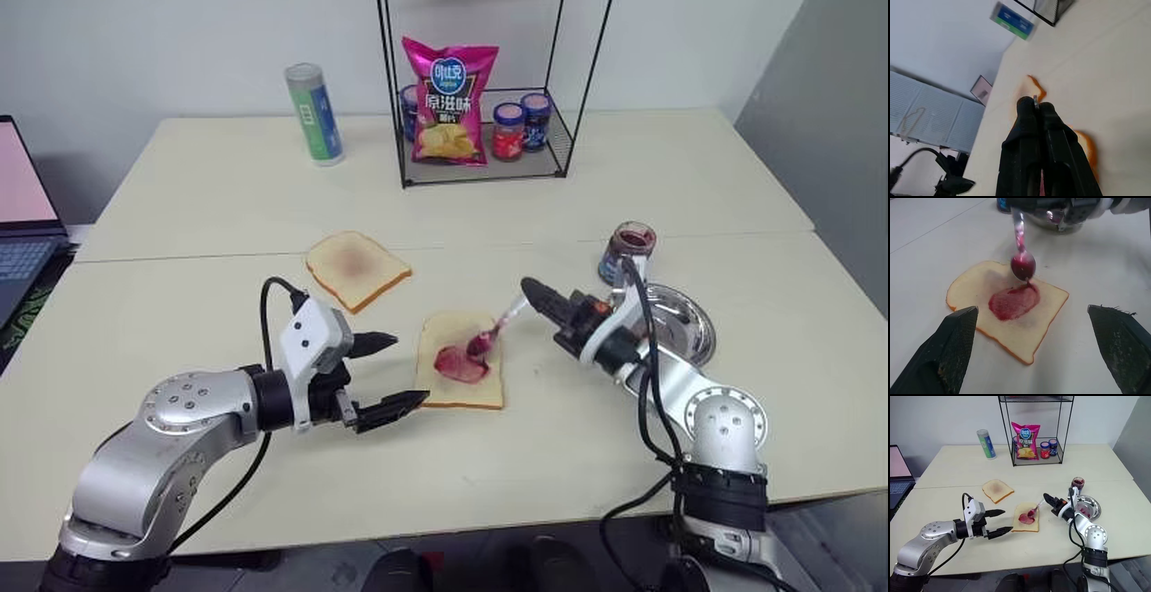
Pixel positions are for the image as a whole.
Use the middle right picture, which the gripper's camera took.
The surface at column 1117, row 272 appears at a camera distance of 26.0 centimetres.
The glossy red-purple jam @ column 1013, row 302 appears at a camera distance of 19.4 centimetres.
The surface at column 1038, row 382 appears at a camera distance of 14.9 centimetres.
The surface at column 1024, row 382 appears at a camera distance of 14.8 centimetres.
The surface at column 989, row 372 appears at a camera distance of 15.1 centimetres.
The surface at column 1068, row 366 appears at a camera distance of 16.0 centimetres.
